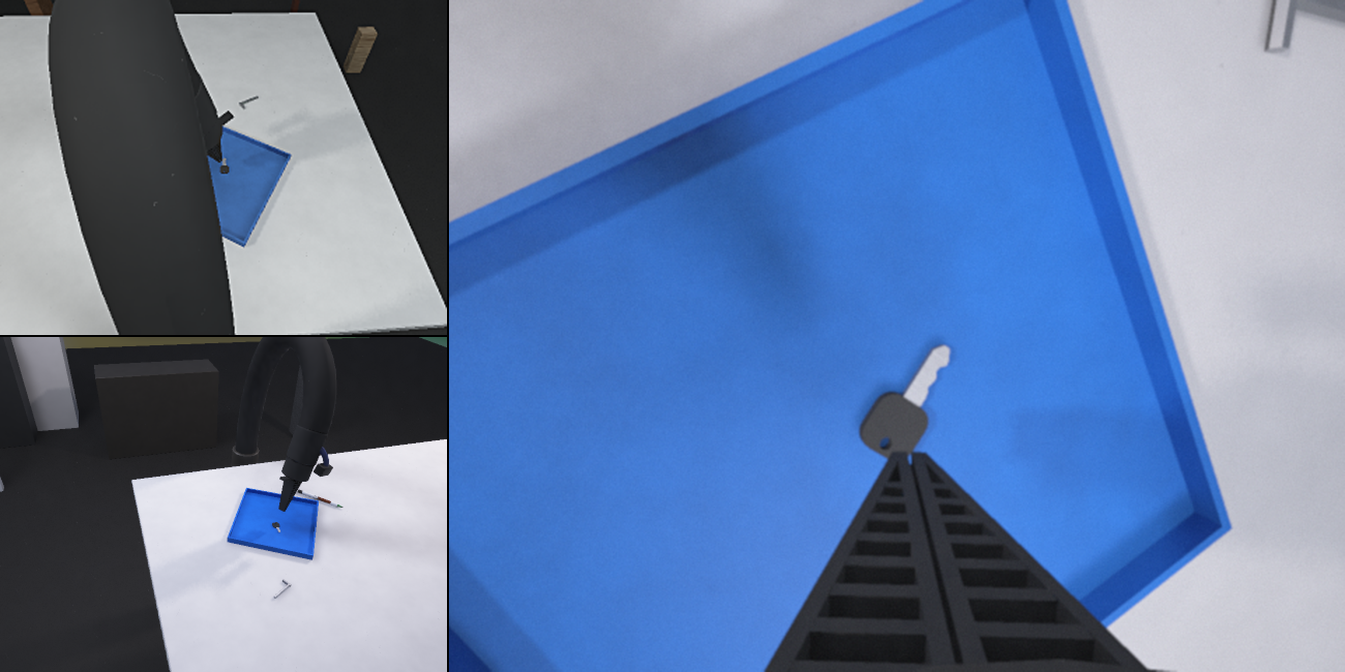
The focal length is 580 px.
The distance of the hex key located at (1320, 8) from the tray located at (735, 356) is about 22.9 centimeters.
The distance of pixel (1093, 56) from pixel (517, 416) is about 19.3 centimeters.
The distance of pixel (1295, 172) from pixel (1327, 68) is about 3.8 centimeters.
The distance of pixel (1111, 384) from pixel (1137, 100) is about 9.4 centimeters.
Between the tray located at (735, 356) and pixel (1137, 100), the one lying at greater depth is pixel (1137, 100).
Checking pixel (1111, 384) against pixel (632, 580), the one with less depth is pixel (632, 580).
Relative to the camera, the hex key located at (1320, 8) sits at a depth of 20.7 centimeters.
